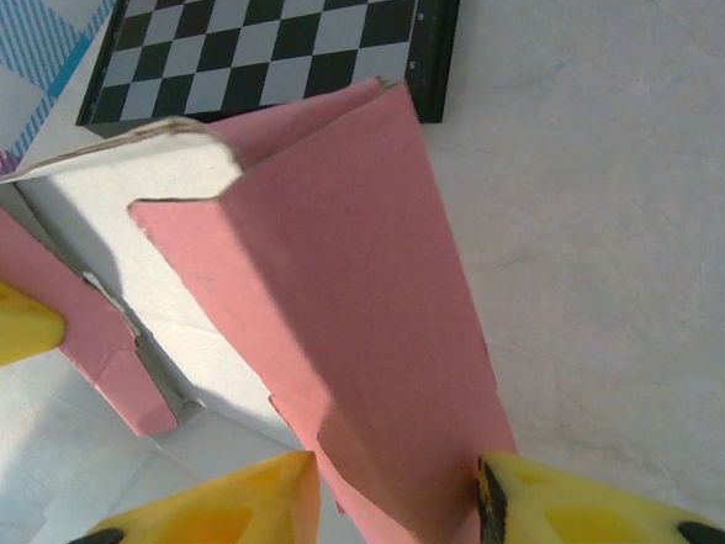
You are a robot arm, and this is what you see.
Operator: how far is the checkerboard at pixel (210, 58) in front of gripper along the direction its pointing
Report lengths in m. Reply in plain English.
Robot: The approach-axis offset between the TCP and the checkerboard at pixel (210, 58) is 0.394 m.
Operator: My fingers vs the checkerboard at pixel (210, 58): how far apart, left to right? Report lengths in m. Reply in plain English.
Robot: The lateral move that lines the hand up with the checkerboard at pixel (210, 58) is 0.158 m to the left.
